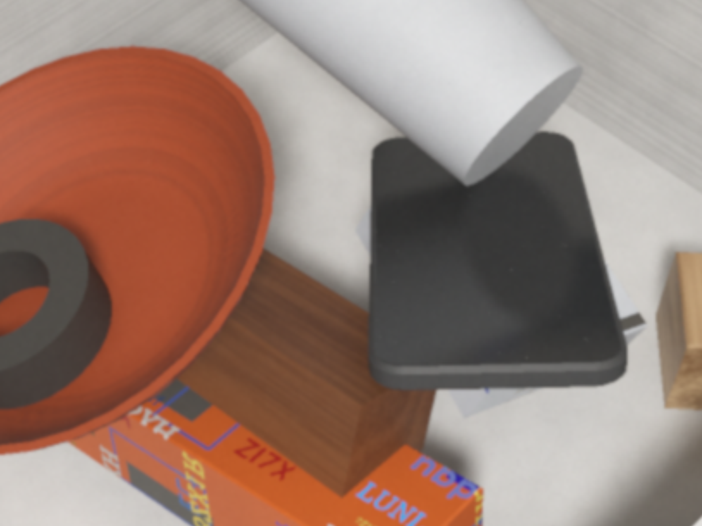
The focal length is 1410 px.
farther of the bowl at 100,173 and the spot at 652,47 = The spot at 652,47.
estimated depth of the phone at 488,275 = 42 centimeters.
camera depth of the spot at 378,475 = 41 centimeters.
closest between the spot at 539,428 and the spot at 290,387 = The spot at 290,387.
